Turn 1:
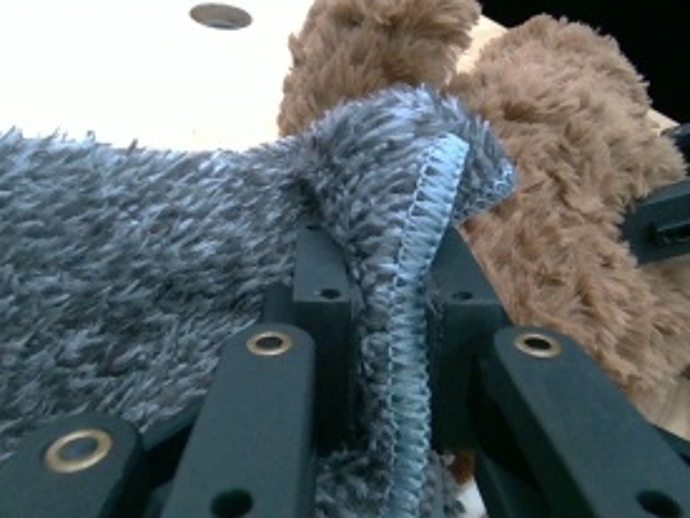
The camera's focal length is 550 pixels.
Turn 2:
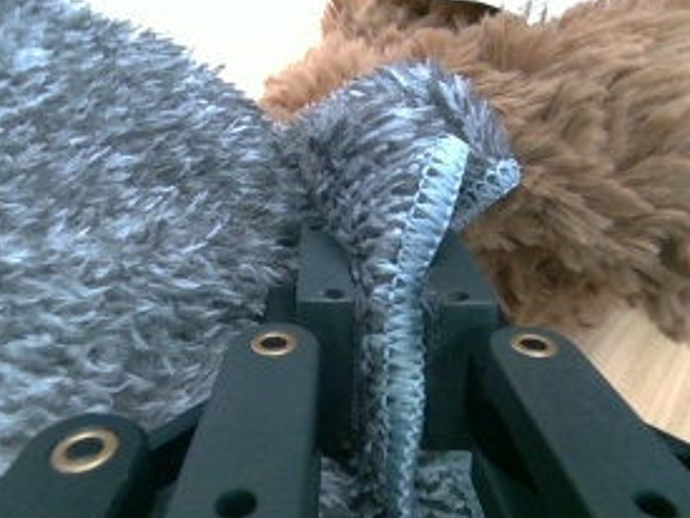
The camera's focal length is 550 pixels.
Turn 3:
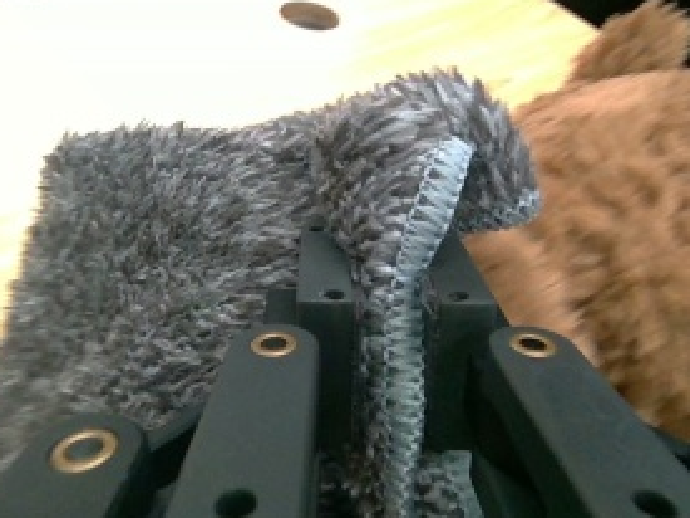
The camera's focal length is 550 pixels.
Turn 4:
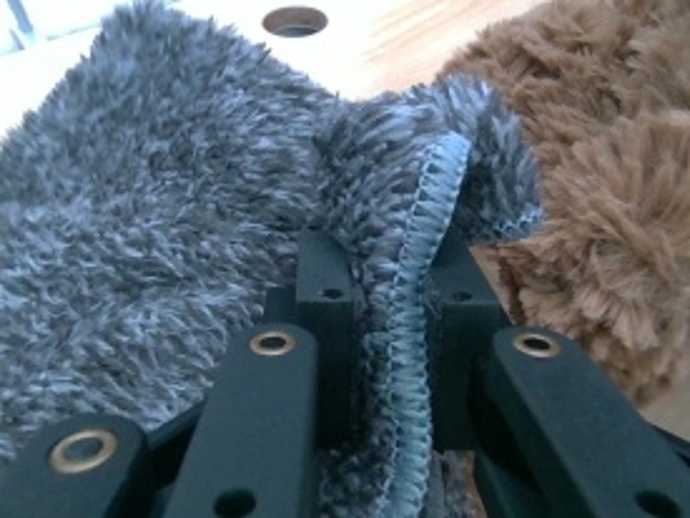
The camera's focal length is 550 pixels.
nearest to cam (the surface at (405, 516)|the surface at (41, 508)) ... the surface at (41, 508)
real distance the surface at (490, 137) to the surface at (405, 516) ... 2.7 inches
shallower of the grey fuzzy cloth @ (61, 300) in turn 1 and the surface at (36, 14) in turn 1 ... the grey fuzzy cloth @ (61, 300) in turn 1
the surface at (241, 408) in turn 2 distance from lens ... 2.5 inches
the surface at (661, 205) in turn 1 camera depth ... 7.4 inches
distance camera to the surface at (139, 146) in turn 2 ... 6.0 inches
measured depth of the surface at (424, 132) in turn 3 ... 4.1 inches
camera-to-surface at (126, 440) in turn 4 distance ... 2.4 inches
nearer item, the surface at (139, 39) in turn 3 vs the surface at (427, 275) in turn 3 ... the surface at (427, 275) in turn 3
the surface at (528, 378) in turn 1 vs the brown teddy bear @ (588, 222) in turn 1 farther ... the brown teddy bear @ (588, 222) in turn 1
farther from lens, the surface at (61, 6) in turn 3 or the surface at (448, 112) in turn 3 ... the surface at (61, 6) in turn 3
